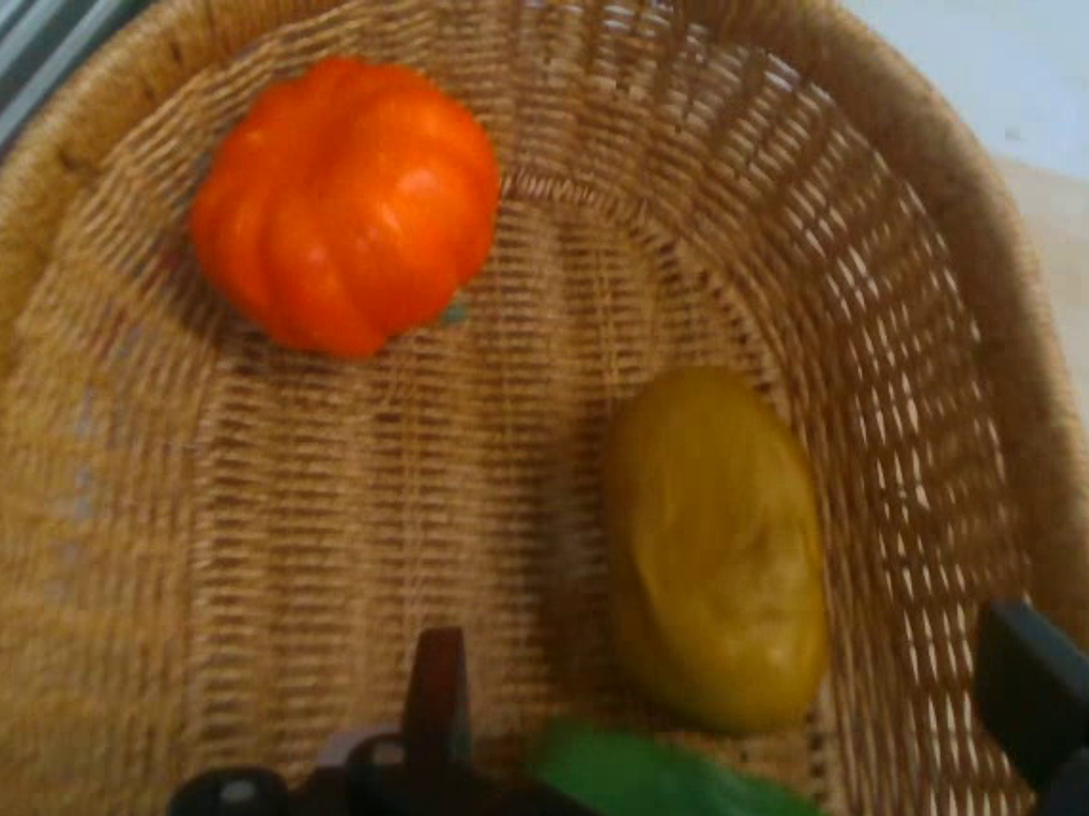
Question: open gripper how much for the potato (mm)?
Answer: 50 millimetres

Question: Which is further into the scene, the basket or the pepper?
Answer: the basket

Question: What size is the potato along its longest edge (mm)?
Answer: 90 millimetres

